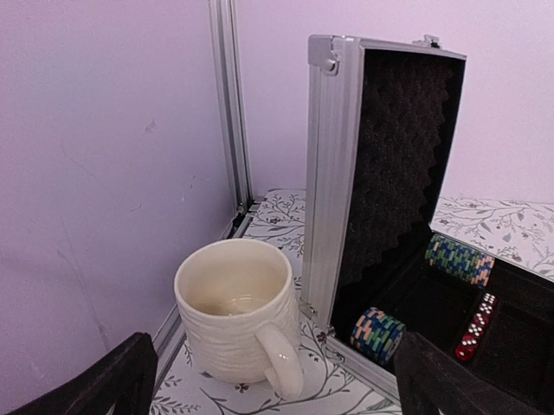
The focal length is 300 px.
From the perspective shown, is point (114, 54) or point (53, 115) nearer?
point (53, 115)

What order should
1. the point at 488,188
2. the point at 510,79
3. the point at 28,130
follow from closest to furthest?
1. the point at 28,130
2. the point at 510,79
3. the point at 488,188

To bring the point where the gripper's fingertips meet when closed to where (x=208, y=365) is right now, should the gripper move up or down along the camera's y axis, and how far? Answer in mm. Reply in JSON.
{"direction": "down", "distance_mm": 75}

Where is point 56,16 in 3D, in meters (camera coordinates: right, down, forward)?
(-0.162, -0.139, 0.147)

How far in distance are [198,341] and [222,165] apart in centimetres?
32.5

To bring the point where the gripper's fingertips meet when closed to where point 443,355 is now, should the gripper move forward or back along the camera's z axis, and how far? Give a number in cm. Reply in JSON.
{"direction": "back", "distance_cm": 2.3}

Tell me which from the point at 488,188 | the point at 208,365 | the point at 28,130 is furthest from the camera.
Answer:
the point at 488,188

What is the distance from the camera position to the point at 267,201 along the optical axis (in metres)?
0.495

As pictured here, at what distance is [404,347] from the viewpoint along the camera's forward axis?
0.088 meters

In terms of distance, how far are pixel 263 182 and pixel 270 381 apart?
0.378 metres

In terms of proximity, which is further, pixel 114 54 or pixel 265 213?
pixel 265 213

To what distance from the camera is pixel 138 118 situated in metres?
0.268

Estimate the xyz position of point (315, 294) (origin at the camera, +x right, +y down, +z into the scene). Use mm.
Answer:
(29, 66, 206)

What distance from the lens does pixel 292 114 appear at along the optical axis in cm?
46.2

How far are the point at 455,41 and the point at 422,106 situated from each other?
0.263 m

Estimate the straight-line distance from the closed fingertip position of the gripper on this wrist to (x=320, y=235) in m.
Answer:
0.094

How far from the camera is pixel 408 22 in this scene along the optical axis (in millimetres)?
353

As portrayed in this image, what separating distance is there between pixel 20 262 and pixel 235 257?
0.579 ft

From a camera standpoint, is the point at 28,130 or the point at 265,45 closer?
the point at 28,130

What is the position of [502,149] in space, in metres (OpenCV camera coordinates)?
(0.390, -0.094, 0.396)

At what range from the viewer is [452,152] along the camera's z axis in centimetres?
42.4

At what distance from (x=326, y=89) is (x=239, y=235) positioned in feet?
1.073

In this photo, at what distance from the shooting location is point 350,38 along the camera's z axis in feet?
0.368

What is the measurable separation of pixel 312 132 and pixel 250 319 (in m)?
0.119

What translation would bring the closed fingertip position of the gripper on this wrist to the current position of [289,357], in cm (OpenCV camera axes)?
(0.9, 4.2, 6.9)

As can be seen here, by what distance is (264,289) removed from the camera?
0.262 metres

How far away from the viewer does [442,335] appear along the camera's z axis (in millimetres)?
213
